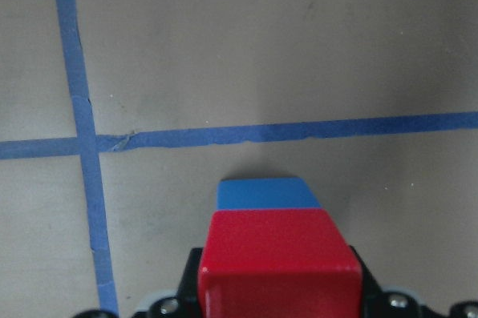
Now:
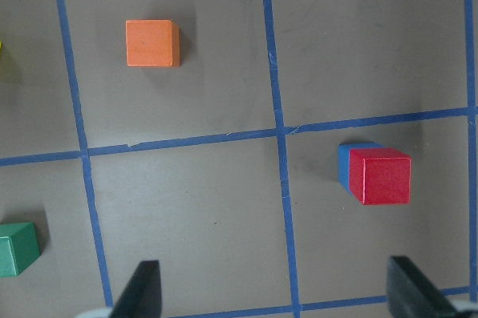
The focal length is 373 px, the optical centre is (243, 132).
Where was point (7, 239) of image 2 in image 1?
out of view
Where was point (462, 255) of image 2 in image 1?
out of view
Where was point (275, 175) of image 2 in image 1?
[80, 238]
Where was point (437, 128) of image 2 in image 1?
[433, 152]
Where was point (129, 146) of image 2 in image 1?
out of view
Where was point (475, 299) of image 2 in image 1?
out of view
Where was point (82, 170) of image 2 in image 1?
out of view
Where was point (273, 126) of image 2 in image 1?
[71, 134]
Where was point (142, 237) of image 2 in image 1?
out of view
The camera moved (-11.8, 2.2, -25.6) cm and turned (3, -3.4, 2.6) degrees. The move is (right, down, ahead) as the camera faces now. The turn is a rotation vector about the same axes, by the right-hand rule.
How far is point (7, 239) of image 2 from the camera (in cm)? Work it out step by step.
In image 1: out of view, so can't triangulate
Estimated depth ≈ 43.2 cm
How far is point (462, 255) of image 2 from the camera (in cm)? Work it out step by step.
In image 1: out of view, so can't triangulate
Estimated depth ≈ 48.8 cm
